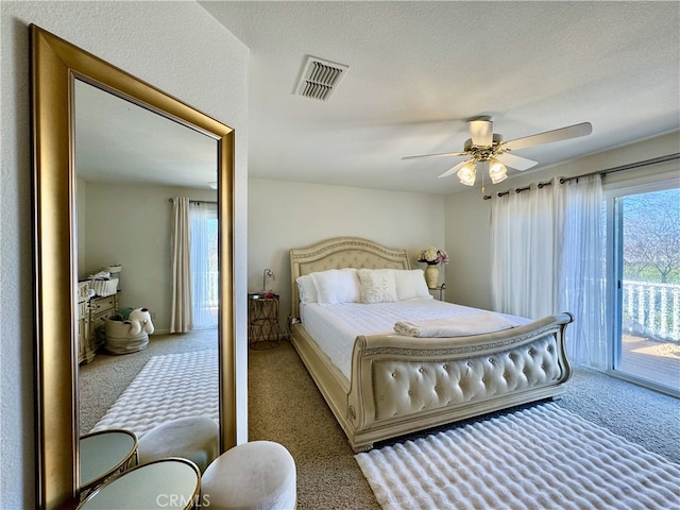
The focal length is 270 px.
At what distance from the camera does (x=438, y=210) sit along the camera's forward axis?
489 cm

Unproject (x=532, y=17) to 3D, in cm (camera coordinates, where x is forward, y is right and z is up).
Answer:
(115, 83, 102)

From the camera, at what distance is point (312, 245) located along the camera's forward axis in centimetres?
403

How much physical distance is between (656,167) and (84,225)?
13.2 ft

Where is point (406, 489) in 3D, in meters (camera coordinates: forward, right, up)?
(1.40, 0.35, -1.23)

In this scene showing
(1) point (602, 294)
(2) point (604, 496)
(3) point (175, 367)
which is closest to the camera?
(3) point (175, 367)

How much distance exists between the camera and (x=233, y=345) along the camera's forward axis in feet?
4.01

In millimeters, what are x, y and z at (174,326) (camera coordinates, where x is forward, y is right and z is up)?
(1089, -675, -293)

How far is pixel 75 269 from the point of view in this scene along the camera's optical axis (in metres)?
0.74

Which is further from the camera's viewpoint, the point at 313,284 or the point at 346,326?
the point at 313,284

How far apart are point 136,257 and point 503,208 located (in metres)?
4.13

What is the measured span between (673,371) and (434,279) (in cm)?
256

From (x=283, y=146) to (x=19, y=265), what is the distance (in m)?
2.26

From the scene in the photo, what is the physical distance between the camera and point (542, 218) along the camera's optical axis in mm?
3211

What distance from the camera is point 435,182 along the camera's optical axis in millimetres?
4000

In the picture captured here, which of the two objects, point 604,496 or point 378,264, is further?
point 378,264

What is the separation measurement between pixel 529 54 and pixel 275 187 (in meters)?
3.16

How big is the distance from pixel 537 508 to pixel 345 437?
1.06 metres

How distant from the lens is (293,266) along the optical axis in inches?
150

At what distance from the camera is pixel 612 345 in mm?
2750

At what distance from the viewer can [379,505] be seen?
133 cm

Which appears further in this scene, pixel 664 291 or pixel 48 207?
pixel 664 291

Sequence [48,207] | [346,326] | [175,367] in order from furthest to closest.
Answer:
[346,326] > [175,367] > [48,207]
